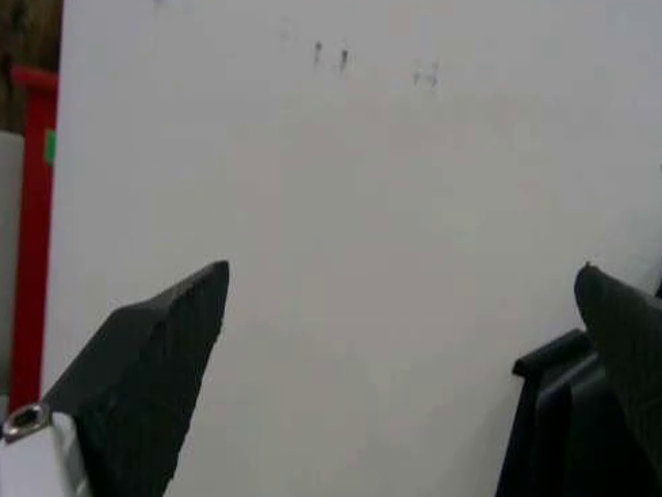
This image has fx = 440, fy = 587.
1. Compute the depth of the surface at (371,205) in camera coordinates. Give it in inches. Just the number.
20.2
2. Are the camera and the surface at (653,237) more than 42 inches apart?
no
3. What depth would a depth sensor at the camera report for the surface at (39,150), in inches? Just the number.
27.3
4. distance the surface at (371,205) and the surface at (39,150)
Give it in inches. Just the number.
20.5
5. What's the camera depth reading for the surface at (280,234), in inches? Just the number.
21.0
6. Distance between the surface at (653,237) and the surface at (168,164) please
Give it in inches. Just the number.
22.3
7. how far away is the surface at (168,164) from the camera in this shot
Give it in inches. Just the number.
21.3
